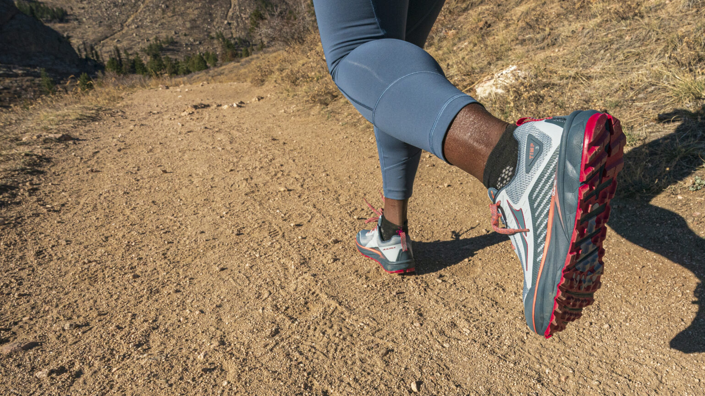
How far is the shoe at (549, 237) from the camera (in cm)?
51.1
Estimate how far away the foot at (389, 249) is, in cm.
116.0
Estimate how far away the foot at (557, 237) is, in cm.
51.1
